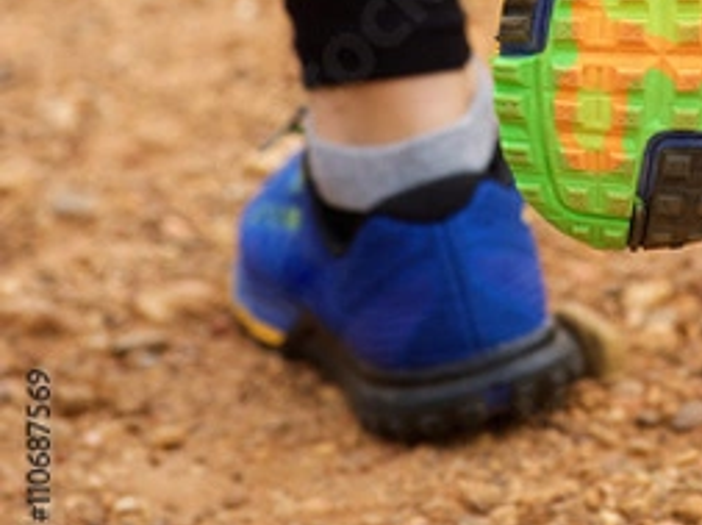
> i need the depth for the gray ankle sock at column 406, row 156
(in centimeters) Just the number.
127.9
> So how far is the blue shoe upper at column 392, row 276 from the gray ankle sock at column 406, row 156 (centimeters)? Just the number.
5.3
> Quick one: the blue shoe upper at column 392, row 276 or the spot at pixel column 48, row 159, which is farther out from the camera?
spot at pixel column 48, row 159
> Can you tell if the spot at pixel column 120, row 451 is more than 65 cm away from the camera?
Yes
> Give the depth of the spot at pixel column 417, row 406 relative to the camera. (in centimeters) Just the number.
130.8
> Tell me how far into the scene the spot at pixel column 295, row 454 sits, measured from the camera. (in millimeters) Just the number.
1329
